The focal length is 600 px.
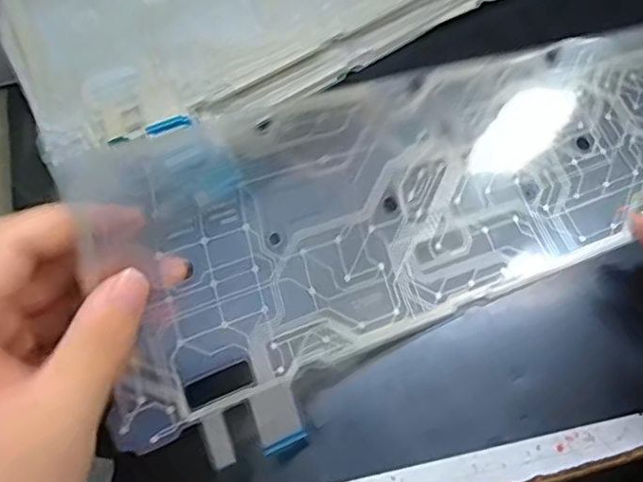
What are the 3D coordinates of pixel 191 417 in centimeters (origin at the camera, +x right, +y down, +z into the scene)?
(-5.3, 7.4, 25.5)

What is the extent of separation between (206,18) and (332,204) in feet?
0.56

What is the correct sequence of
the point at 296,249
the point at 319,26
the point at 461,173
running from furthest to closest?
the point at 319,26
the point at 461,173
the point at 296,249

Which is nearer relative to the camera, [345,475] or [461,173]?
[345,475]

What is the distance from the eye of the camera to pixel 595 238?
308 mm

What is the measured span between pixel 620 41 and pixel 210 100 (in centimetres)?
24.6

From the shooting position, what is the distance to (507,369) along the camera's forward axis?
28.4cm

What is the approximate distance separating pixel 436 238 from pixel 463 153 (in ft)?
0.16

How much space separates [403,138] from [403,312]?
0.09m

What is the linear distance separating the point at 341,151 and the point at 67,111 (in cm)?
17.7

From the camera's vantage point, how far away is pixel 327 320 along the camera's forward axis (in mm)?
280

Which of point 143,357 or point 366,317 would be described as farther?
point 366,317

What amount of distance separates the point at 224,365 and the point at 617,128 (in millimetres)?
254

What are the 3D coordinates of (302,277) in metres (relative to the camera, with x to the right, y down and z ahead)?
(-0.008, 0.017, 0.274)

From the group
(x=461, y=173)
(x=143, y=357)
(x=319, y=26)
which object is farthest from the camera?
(x=319, y=26)

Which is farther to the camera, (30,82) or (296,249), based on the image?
(30,82)

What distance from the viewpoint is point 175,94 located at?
0.36 metres

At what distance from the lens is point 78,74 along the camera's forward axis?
370mm

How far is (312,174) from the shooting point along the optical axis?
0.27 metres

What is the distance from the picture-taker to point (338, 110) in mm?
269

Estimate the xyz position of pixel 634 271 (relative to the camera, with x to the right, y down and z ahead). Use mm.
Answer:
(164, 16, 299)

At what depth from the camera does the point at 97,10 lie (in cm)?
38.8

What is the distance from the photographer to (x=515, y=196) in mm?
316
